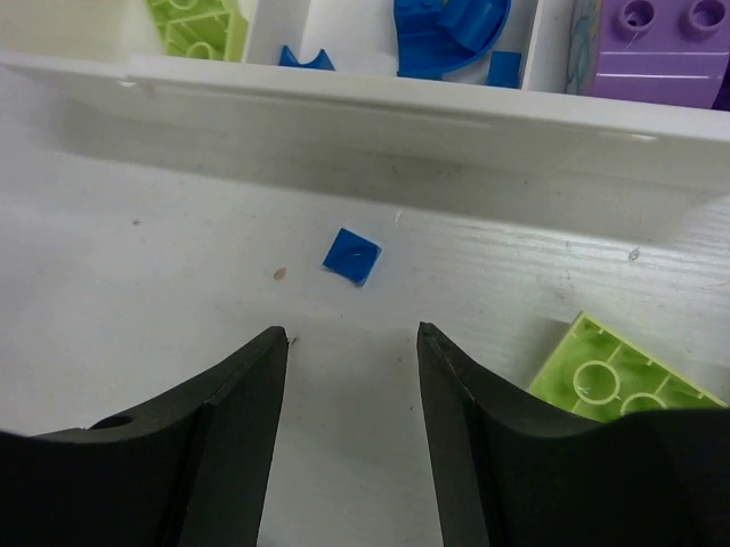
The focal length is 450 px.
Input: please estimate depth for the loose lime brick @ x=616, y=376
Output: roughly 5.3 in
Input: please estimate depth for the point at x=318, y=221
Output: roughly 7.0 in
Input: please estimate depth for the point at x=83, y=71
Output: roughly 5.1 in
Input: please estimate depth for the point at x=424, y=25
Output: roughly 6.0 in
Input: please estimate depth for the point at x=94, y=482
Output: roughly 1.9 in
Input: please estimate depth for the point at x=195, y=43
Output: roughly 6.5 in
